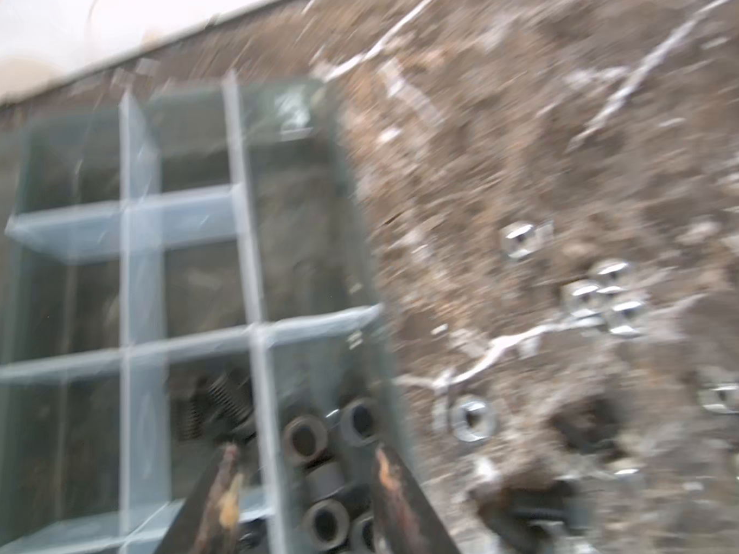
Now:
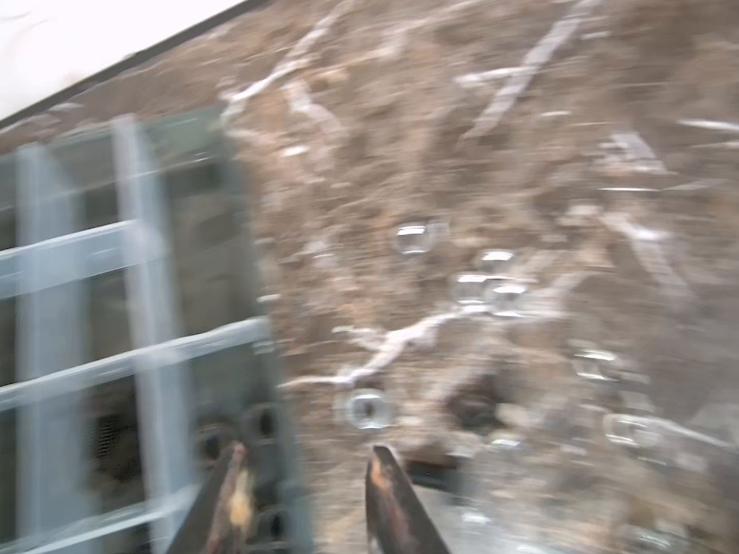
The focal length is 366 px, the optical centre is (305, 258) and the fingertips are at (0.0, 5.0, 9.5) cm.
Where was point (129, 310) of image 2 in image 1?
[210, 286]
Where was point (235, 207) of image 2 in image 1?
[339, 188]
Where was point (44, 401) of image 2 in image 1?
[134, 372]
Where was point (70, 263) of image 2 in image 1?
[159, 228]
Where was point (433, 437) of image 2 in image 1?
[540, 456]
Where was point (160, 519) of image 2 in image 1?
[271, 516]
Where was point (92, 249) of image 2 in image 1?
[184, 216]
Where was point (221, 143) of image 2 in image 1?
[324, 117]
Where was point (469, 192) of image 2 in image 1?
[579, 197]
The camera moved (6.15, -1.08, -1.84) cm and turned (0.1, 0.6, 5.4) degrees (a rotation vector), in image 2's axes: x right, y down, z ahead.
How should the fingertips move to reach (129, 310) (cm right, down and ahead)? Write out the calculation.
Same point in image 1: (210, 286)
Lens distortion: small
Corrected for the turn = (210, 286) rotated by (-0.1, -0.6, -5.4) degrees = (209, 296)
Shift in x = 209 - 129 = 80 px
Pixels from centre = 209 - 305 = -96 px
Depth = (focal length × move right - pixels from centre × move ahead) / shift = (366 × 6.15 - (-96) × (-1.84)) / 80 = (2250.9 - 176.64) / 80 = 2074.26 / 80 = 25.9 cm
Right of the camera ≈ -12.5 cm
Down from the camera ≈ 3.4 cm
From the fingertips = (right, down, depth) - fingertips = (-12.5, 3.4, 25.9) - (0.0, 5.0, 9.5) = (-12.5, -1.6, 16.4) cm
Between the fingers? no
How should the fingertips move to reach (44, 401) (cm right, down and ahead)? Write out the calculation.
Same point in image 1: (134, 372)
Lens distortion: small
Corrected for the turn = (134, 372) rotated by (-0.1, -0.6, -5.4) degrees = (141, 389)
Shift in x = 141 - 44 = 97 px
Pixels from centre = 141 - 305 = -164 px
Depth = (focal length × move right - pixels from centre × move ahead) / shift = (366 × 6.15 - (-164) × (-1.84)) / 97 = (2250.9 - 301.76) / 97 = 1949.14 / 97 = 20.1 cm
Right of the camera ≈ -14.4 cm
Down from the camera ≈ 7.4 cm
From the fingertips = (right, down, depth) - fingertips = (-14.4, 7.4, 20.1) - (0.0, 5.0, 9.5) = (-14.4, 2.4, 10.6) cm
Between the fingers? no
